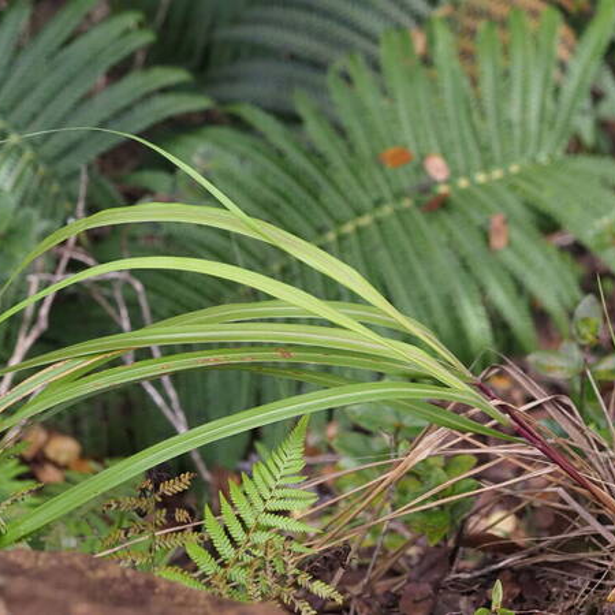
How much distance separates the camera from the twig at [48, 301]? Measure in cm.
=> 113.4 cm
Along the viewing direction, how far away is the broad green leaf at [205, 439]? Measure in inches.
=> 30.2 in
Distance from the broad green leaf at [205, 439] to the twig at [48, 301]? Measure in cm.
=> 40.7 cm
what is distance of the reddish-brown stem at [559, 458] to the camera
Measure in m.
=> 0.819 m
